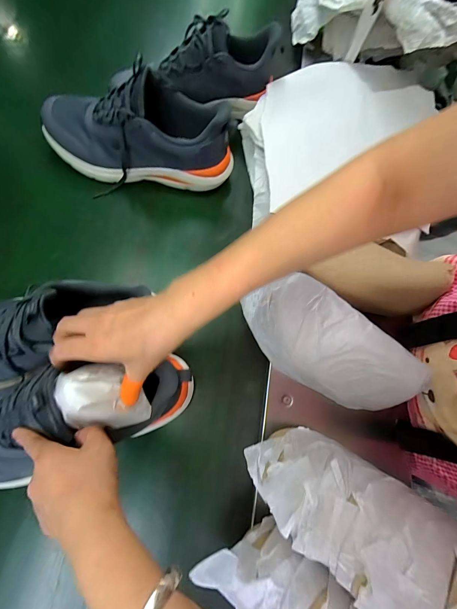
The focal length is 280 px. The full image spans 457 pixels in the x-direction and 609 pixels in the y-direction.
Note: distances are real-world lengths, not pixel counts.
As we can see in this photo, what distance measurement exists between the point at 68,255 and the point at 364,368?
1.604 ft

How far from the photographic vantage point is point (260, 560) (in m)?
0.304

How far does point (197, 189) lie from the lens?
520mm

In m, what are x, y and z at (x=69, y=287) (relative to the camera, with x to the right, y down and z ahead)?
(-0.197, -0.021, 0.349)

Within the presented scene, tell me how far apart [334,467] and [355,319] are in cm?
17.6

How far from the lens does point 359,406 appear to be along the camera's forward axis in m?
0.404

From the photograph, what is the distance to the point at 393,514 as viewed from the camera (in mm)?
251

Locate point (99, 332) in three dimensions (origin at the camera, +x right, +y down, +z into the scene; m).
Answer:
(-0.118, 0.026, 0.256)

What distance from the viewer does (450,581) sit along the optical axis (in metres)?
0.212

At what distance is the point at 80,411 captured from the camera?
269 mm

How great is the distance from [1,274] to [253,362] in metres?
0.432

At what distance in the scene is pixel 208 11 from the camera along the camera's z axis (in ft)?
2.555

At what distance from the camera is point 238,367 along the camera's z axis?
0.467m

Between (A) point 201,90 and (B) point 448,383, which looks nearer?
(B) point 448,383

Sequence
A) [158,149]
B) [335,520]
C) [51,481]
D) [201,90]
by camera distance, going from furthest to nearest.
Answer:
[201,90] → [158,149] → [335,520] → [51,481]

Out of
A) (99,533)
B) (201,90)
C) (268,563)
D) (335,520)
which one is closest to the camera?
(99,533)

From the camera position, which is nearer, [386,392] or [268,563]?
[268,563]

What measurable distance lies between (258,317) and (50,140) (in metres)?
0.473

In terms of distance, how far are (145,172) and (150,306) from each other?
0.337 m

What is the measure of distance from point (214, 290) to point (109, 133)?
0.376 m

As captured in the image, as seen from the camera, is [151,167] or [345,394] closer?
[345,394]

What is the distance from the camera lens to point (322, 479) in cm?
28.8

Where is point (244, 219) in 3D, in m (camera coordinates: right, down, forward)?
(0.030, -0.158, 0.523)
